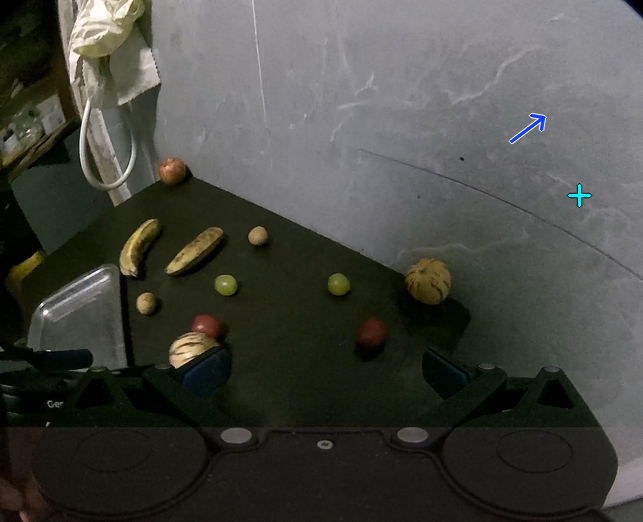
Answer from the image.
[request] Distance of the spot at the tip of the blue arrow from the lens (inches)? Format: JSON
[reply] {"estimate_in": 6.6}
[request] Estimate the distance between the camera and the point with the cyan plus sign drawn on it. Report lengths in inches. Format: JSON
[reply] {"estimate_in": 7.1}
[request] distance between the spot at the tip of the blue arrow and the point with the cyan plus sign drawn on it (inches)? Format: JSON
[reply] {"estimate_in": 2.9}
